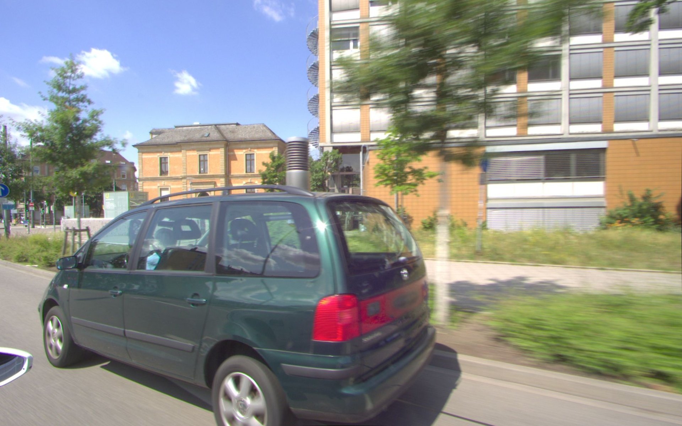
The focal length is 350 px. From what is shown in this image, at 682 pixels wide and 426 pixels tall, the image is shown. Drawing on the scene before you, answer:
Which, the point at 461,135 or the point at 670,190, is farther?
the point at 670,190

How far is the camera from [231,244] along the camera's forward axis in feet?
15.5

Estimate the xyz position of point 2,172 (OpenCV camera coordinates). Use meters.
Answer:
(-17.35, -2.31, 17.87)

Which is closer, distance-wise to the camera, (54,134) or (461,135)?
(461,135)

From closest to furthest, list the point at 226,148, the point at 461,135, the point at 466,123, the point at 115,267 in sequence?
1. the point at 115,267
2. the point at 466,123
3. the point at 461,135
4. the point at 226,148

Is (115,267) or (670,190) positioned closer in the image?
(115,267)

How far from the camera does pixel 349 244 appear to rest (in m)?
2.01

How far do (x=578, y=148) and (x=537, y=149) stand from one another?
1.95 m

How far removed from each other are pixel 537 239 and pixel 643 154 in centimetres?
1131

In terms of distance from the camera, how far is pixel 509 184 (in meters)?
18.8

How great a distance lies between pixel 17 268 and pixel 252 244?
13.3 m

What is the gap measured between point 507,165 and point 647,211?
6.50 m

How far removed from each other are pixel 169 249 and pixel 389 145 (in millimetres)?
12868

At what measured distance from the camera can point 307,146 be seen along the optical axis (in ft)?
45.2

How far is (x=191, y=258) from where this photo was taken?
9.90 ft

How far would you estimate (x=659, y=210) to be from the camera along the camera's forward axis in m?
17.0

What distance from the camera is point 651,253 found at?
30.3 feet

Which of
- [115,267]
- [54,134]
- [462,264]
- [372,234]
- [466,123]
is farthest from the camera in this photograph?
[54,134]

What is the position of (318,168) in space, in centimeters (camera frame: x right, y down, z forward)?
(-180, -383, 2727)

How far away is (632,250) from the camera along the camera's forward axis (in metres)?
9.63

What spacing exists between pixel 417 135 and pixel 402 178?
10366 mm

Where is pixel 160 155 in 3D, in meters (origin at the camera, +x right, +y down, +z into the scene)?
(-24.84, -8.46, 47.82)

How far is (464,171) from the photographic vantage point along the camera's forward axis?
4.36 m
